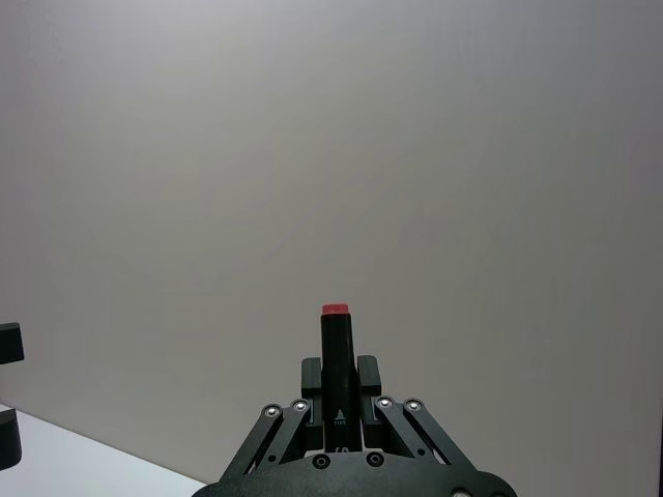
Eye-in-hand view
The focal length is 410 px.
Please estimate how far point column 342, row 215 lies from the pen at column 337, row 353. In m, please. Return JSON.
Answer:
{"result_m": 0.29}
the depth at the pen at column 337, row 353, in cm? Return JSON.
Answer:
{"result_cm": 15}
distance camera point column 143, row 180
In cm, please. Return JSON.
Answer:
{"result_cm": 55}
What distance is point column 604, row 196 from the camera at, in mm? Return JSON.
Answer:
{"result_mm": 325}
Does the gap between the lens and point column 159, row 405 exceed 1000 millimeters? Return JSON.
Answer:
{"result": false}
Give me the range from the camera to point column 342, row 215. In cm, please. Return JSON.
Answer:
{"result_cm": 43}
